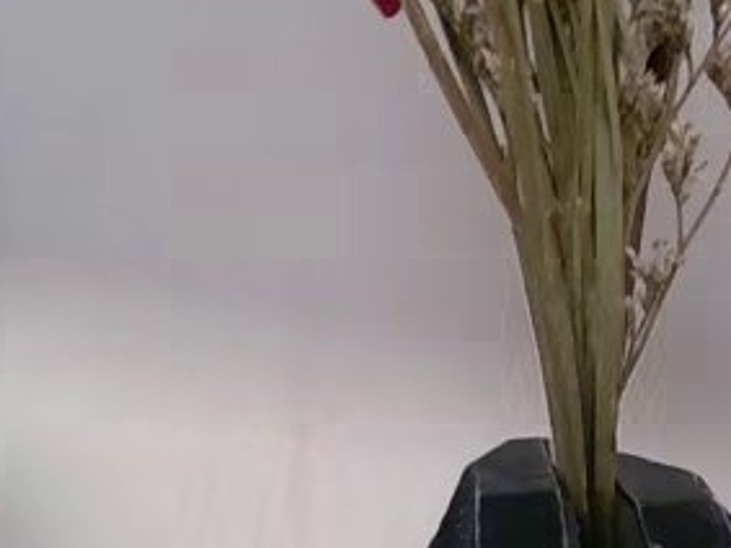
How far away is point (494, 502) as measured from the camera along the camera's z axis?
7.7 centimetres

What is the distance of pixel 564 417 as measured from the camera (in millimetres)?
85

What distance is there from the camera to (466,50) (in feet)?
0.310

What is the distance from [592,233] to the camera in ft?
0.286

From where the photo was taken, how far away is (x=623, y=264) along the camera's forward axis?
8.7 centimetres

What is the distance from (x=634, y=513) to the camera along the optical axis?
0.245ft

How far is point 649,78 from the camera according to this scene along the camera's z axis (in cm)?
9.1

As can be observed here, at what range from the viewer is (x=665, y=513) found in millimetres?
74

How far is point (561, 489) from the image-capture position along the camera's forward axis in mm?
79
